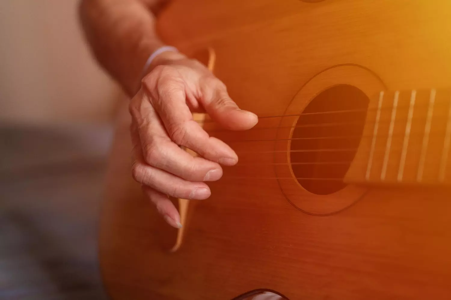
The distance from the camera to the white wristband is 0.453 m.
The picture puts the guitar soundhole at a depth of 0.416 m.
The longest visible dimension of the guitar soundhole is 0.101 m.
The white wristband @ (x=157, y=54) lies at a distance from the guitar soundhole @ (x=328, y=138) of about 0.187 m.
